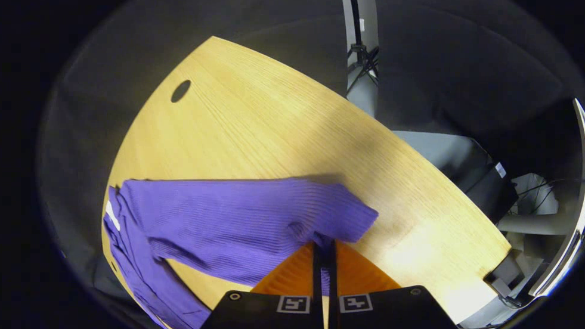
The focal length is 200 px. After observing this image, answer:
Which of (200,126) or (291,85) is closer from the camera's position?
(291,85)

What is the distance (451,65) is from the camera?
0.32 metres

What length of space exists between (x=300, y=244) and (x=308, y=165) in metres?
0.08

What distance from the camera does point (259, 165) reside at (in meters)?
0.20

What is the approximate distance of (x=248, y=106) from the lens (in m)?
0.22

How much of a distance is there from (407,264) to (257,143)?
0.20m

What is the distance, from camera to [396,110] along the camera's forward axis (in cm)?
65.7

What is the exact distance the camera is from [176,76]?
0.33m

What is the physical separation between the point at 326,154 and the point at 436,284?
187mm

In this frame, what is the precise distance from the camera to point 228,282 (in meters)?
0.18

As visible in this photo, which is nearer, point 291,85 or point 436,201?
point 436,201

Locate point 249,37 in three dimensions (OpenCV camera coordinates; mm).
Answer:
(-124, -366, 375)

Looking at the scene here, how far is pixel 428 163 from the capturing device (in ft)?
0.45

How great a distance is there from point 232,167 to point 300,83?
132mm

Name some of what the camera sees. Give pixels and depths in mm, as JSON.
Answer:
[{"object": "purple ribbed garment", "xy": [215, 222], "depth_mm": 183}, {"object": "grey box", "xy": [460, 163], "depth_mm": 543}, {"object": "wooden table", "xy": [292, 126], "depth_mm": 192}]

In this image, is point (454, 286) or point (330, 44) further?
point (330, 44)

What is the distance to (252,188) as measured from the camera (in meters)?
0.18

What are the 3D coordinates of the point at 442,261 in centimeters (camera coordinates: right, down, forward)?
(13.3, 10.2, 11.1)
